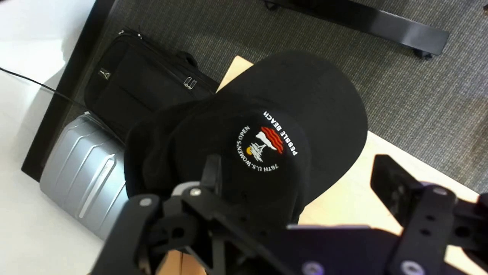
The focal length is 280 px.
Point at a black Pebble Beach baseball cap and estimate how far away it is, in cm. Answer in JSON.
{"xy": [282, 123], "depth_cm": 26.2}
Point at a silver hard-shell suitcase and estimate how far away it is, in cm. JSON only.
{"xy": [82, 182], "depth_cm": 100.9}
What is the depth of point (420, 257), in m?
0.07
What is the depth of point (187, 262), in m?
0.34
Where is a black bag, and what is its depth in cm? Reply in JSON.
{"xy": [146, 79], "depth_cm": 92.9}
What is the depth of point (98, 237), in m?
1.09
